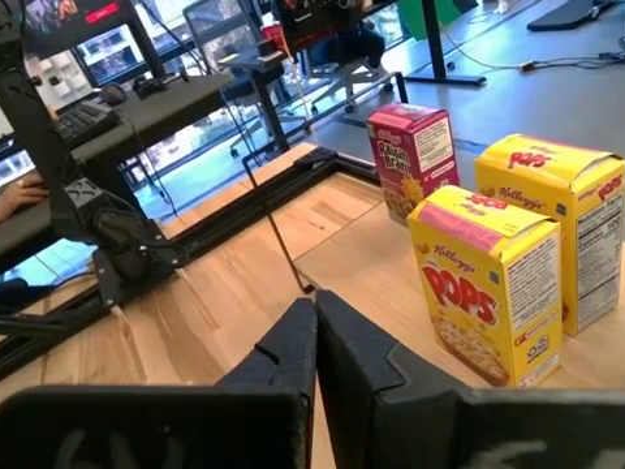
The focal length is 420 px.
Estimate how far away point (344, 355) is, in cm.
7.3
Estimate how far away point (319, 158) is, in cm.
75.0
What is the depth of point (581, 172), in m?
0.237
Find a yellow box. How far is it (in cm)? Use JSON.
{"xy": [559, 180], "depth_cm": 23.9}
